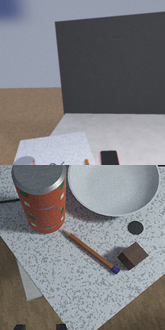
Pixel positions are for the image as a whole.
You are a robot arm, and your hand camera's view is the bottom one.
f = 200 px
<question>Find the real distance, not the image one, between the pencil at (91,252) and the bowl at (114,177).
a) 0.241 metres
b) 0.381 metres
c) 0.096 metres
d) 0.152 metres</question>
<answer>d</answer>
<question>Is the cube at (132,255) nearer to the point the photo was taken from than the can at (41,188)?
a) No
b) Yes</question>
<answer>a</answer>
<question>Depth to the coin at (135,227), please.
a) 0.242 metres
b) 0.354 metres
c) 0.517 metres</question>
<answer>b</answer>
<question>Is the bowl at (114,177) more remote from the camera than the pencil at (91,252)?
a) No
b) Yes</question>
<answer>b</answer>
